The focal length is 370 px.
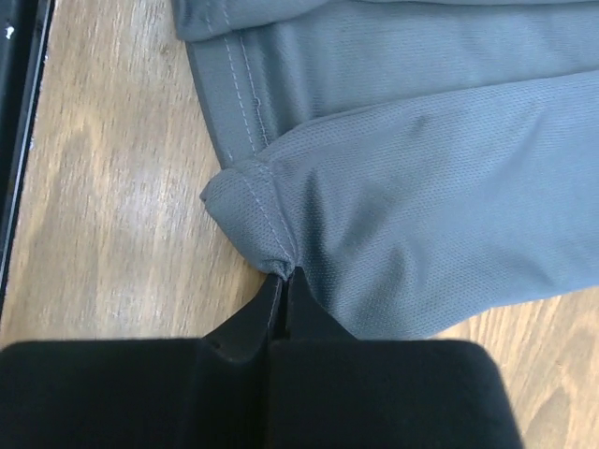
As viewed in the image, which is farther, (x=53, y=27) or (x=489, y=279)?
(x=489, y=279)

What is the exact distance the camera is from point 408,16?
144mm

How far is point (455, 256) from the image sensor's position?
0.515 feet

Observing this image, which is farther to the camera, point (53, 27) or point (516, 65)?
point (516, 65)

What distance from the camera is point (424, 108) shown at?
0.146 metres

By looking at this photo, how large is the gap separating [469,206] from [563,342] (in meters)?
0.091

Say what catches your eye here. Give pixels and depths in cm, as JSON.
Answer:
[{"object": "grey t-shirt", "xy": [421, 179], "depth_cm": 14.9}]

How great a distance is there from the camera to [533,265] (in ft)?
0.537

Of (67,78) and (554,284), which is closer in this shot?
(67,78)

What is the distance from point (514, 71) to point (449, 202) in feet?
0.204

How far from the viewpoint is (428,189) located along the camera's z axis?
150 mm

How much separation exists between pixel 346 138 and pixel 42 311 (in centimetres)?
13.7

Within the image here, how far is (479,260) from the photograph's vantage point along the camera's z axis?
0.521 ft

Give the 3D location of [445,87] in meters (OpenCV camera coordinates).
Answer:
(0.059, -0.057, 0.150)

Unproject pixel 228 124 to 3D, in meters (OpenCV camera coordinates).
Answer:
(-0.028, -0.038, 0.139)

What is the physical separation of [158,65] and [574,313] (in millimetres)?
216

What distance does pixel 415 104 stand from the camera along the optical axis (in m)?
0.145

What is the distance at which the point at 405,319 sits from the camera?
15.2 cm
